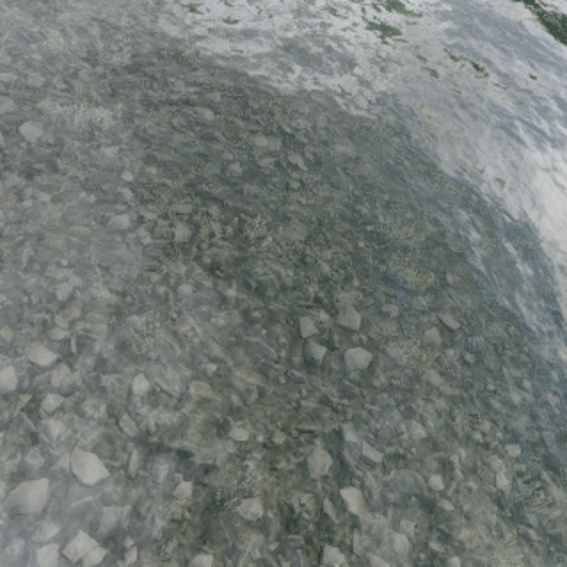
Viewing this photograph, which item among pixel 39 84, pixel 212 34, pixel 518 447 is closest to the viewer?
pixel 518 447

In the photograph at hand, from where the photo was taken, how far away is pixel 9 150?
5.04 metres

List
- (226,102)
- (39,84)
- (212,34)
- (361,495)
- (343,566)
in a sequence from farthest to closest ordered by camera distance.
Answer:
(212,34) > (226,102) > (39,84) > (361,495) > (343,566)

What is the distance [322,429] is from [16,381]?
7.42 ft

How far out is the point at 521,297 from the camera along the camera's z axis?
625 centimetres

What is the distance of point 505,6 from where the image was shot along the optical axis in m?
12.0

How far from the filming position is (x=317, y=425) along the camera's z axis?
14.9 ft

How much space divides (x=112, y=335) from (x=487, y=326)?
3666 millimetres

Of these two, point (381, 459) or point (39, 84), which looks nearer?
point (381, 459)

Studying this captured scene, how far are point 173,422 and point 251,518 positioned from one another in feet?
2.75

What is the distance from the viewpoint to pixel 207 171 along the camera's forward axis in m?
5.81

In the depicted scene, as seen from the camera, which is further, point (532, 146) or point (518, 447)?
point (532, 146)

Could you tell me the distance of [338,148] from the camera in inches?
270

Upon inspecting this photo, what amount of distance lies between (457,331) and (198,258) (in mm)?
2581

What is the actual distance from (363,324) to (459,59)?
6433 mm

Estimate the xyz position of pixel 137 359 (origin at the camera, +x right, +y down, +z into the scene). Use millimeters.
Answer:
(-1106, 560, 4334)

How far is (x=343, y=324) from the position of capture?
17.1 ft

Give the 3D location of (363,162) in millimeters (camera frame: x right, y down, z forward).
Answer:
(965, -1491, 6838)

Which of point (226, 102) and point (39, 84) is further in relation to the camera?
point (226, 102)

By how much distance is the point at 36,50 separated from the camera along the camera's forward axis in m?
5.92

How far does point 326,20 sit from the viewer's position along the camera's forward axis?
882cm

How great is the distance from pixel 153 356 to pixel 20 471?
1182 mm

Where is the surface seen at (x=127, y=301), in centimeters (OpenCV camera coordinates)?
(-126, 13, 457)
